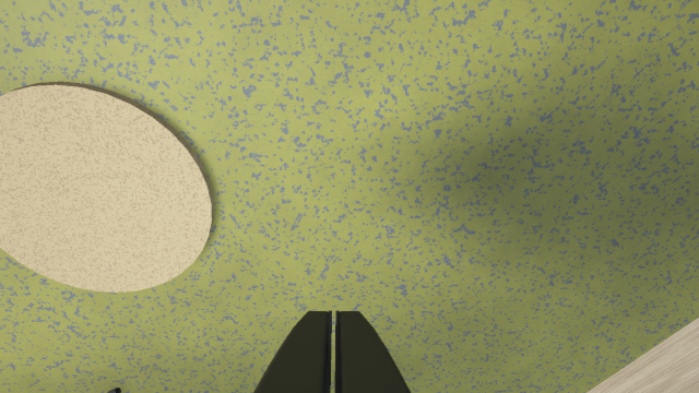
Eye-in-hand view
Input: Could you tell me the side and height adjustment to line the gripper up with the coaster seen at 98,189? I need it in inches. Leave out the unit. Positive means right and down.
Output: -3.7, +0.0
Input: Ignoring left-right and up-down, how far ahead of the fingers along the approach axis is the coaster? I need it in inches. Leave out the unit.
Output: 2.8
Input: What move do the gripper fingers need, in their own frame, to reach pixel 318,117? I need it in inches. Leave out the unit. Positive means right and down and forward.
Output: -0.2, -1.1, +3.0
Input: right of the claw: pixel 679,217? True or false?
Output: true
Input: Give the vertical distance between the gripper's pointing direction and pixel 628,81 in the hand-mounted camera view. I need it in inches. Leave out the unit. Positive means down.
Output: -1.6
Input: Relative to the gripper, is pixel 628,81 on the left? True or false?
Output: false
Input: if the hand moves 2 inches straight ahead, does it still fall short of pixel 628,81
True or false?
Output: true
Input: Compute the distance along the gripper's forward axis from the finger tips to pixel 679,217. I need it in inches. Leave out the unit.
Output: 3.2
